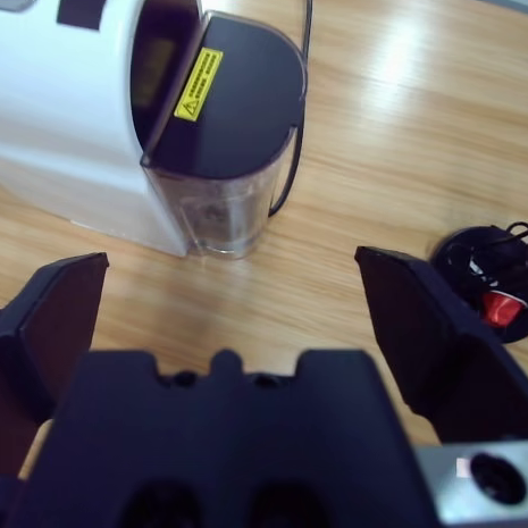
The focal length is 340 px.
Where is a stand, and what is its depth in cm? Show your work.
Position in the image: (499, 284)
Edge pixels: (503, 228), (524, 337)
Span in the image = √((524 − 503)² + (337 − 228)²) = 111 px
True span ≈ 10.4 cm
Distance = focal length × true span / span in the image = 340 × 10.4 / 111 = 31.9 cm
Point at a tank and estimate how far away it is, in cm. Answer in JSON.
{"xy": [227, 152], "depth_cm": 17.2}
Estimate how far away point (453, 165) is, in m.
0.349
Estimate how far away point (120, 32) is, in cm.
13.1
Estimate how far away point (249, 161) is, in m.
0.170
